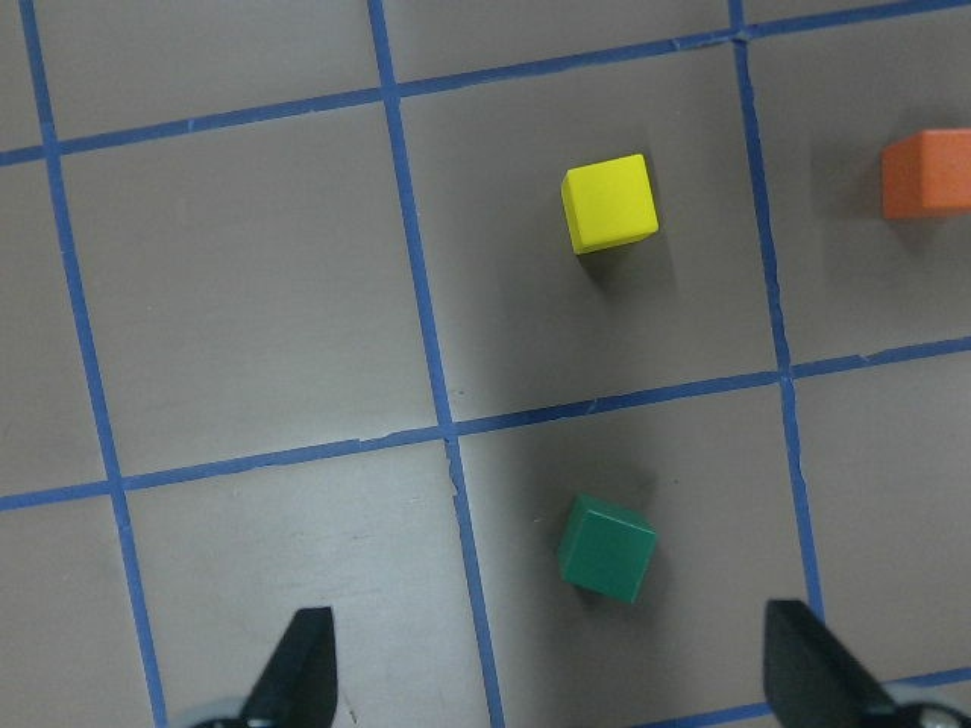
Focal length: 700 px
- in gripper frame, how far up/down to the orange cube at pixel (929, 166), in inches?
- The TCP, moving up or down in the gripper frame to center on the orange cube at pixel (929, 166), needs to go 6.0 inches up.
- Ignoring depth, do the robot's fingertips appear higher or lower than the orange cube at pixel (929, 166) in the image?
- In the image, the robot's fingertips appear lower than the orange cube at pixel (929, 166).
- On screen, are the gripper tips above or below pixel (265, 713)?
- In the picture, the gripper tips are above pixel (265, 713).
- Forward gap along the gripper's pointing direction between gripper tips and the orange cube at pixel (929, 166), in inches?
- The orange cube at pixel (929, 166) is 11.7 inches ahead.
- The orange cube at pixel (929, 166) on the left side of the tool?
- No
